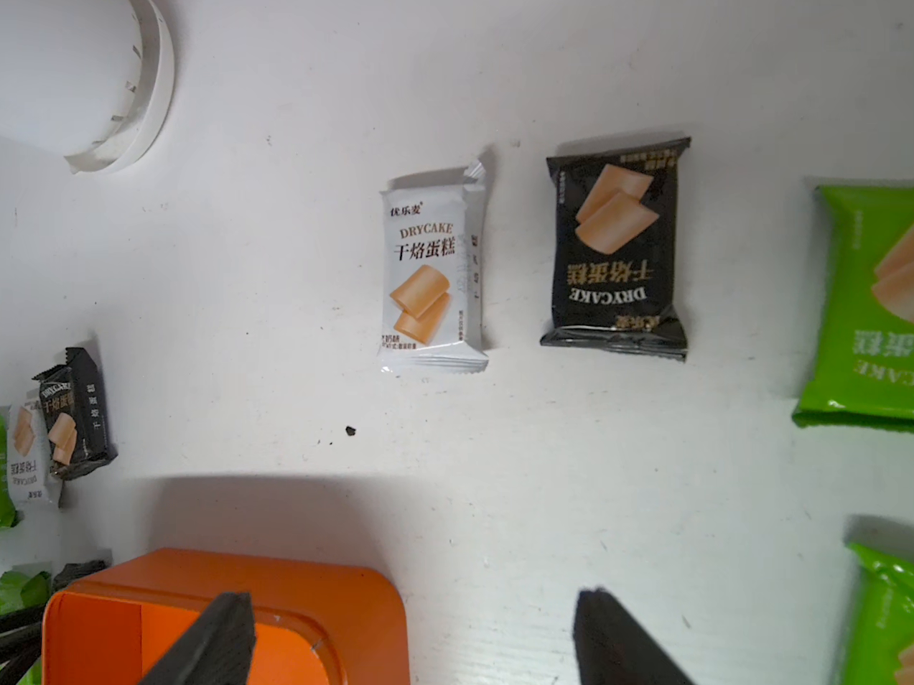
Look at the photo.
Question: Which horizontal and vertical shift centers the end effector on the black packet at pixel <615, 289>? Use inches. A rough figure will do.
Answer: Shift 3 in to the right and 1 in up.

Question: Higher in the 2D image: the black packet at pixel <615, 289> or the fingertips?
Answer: The black packet at pixel <615, 289> is higher in the 2D image.

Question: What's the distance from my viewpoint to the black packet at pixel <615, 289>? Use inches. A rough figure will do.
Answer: Maybe 7 in.

